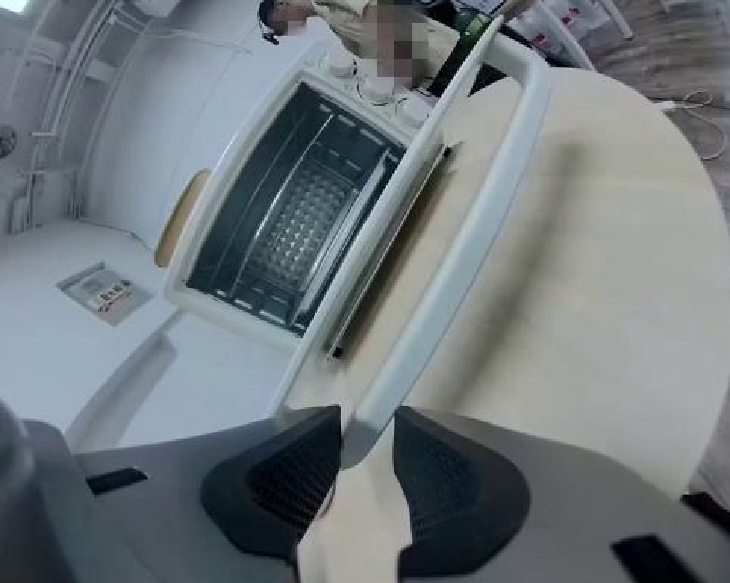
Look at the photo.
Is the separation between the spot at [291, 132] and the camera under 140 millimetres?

No.

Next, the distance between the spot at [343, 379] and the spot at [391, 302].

130 millimetres.

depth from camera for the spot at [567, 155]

119 millimetres.

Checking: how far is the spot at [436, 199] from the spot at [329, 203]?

289 millimetres.

